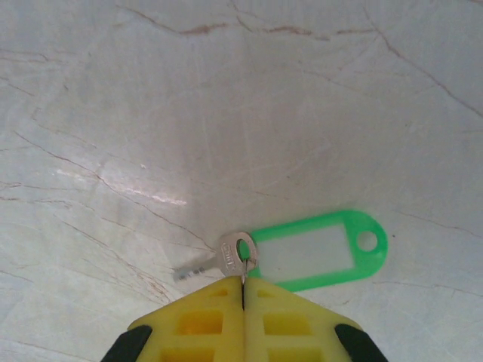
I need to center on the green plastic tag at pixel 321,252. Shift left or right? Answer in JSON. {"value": "right"}
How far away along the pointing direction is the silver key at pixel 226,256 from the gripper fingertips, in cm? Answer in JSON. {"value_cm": 1.6}
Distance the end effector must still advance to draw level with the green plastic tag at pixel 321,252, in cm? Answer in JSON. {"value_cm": 1.3}
